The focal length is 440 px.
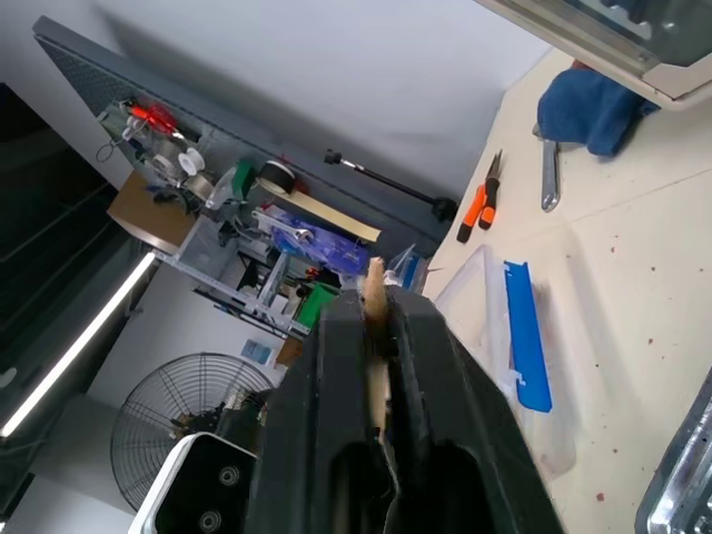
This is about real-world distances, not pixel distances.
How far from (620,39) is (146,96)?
122.2 centimetres

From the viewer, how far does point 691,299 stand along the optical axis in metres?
0.245

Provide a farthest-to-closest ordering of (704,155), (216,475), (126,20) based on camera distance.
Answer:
(126,20) > (704,155) > (216,475)

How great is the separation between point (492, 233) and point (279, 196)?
0.931 m

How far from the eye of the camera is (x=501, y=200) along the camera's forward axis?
24.32 inches

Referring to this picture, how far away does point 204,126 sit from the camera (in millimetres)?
1223

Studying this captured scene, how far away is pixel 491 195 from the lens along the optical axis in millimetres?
633

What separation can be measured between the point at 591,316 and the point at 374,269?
0.957 ft

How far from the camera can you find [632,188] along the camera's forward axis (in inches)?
13.52

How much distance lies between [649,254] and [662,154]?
0.090 meters

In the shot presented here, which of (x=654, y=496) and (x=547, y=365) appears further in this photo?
(x=547, y=365)

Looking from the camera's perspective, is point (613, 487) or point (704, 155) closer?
point (613, 487)

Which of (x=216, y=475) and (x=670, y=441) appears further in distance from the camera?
(x=670, y=441)

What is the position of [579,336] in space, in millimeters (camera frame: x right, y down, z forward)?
(173, 54, 325)

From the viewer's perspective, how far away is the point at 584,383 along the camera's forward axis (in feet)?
0.975

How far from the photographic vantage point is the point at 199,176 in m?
1.498

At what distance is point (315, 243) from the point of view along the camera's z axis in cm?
153.9

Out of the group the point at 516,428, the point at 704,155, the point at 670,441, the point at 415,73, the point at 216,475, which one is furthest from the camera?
the point at 415,73

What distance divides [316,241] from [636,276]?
1283mm

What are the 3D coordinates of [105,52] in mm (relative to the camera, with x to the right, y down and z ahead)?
(-660, -574, 1168)

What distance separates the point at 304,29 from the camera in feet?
3.001

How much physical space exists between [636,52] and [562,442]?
258 millimetres

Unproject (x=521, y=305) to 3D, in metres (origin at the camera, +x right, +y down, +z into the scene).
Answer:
(0.131, 0.031, 0.332)
